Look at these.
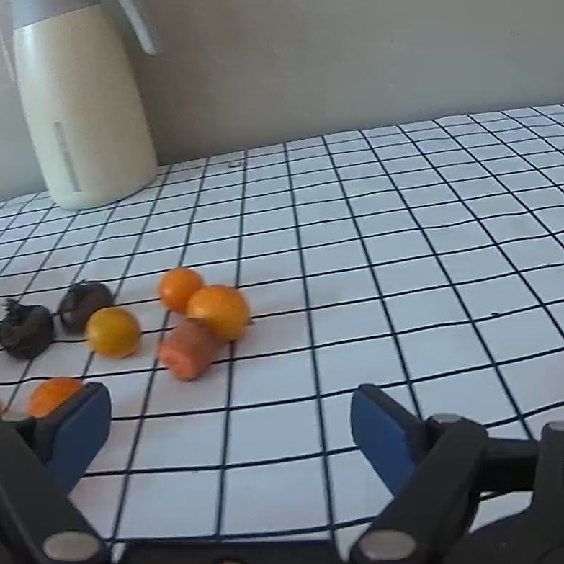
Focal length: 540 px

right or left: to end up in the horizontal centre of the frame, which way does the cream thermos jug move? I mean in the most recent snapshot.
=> Right.
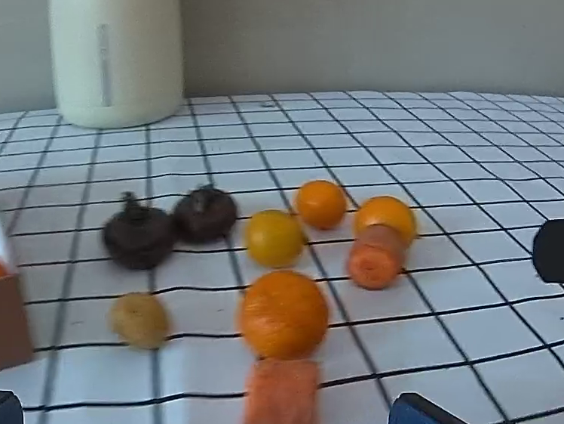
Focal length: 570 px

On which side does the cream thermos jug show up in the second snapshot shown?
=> Left.
